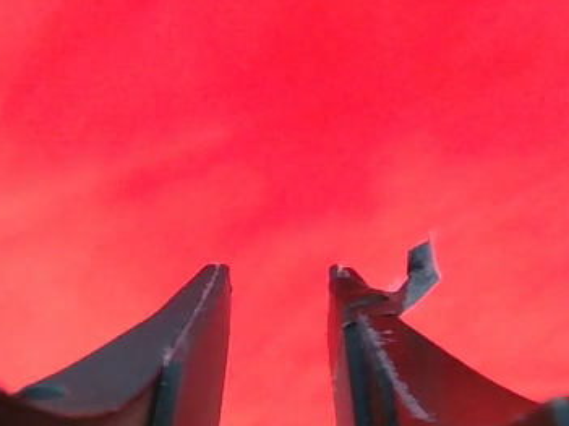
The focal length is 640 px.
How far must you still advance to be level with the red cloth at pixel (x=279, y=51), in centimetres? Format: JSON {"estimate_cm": 6.7}
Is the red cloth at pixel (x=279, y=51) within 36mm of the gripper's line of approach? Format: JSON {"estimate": true}
